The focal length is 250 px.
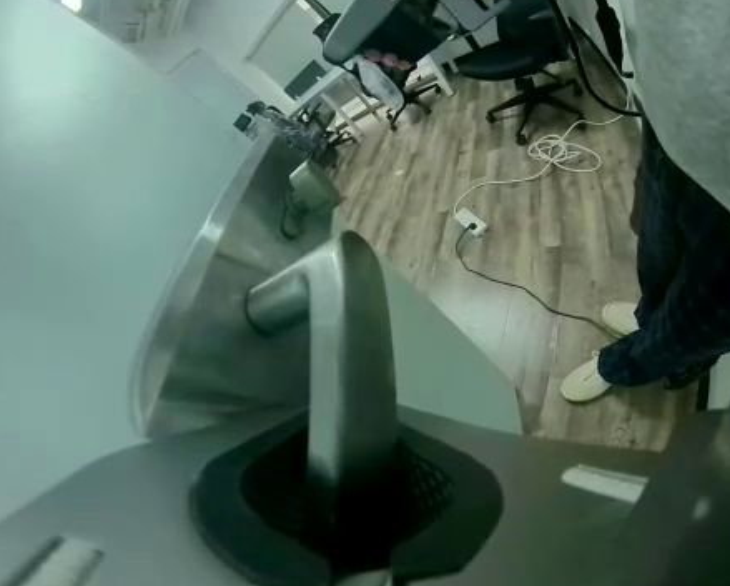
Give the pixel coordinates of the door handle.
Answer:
(343, 348)

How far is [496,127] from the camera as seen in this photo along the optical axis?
131.0 cm

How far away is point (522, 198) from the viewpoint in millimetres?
1052

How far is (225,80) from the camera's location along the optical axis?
223.8 cm

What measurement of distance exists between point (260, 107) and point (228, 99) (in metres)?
0.854

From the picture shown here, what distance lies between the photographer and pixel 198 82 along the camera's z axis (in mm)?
2035

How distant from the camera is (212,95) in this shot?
7.156ft

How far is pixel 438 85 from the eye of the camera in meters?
1.842

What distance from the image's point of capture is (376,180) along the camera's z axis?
1876 mm

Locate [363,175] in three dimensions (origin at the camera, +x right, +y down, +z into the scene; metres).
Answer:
(-0.002, -1.025, 2.041)

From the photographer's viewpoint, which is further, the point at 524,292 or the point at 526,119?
the point at 526,119

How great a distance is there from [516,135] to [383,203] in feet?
3.079

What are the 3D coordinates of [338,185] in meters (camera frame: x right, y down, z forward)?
(-0.246, -1.036, 2.259)

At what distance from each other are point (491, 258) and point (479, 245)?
96 millimetres

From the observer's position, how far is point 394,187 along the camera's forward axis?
5.530 ft

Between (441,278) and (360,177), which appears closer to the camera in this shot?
(441,278)

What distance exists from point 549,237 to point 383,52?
105.2 centimetres

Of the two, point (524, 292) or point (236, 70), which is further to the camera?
point (236, 70)
